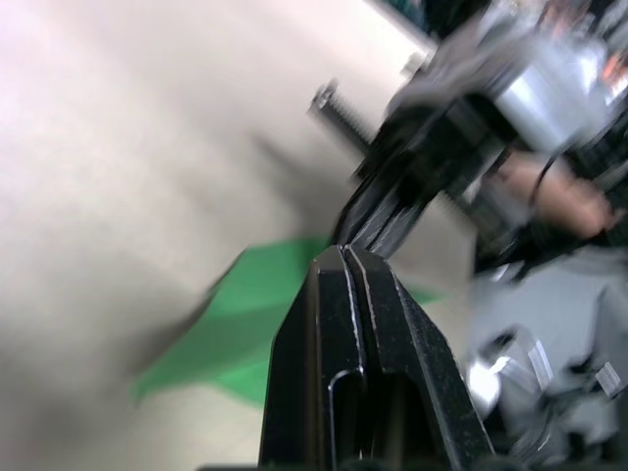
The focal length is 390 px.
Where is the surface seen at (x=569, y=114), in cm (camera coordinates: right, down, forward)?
(9.0, -4.2, 13.3)

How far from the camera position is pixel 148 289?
14.3 centimetres

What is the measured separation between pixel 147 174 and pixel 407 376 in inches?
5.81

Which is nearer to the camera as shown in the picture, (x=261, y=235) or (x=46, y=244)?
(x=46, y=244)

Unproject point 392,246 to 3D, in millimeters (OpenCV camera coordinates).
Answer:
(40, 6, 194)

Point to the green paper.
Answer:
[256, 315]

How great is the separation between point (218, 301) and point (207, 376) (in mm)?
31

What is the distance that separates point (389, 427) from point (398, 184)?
0.139 meters

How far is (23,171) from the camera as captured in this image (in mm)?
141

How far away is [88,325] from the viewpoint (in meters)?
0.126

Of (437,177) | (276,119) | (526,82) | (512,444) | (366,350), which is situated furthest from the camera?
(512,444)

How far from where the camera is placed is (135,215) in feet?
0.512

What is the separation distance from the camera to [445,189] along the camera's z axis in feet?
0.577

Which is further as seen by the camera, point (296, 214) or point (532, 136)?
point (296, 214)

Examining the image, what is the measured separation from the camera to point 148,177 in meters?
0.167

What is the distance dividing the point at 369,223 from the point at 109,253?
0.112 metres

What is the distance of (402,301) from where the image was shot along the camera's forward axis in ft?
0.230

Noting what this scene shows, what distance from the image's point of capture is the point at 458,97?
0.501ft
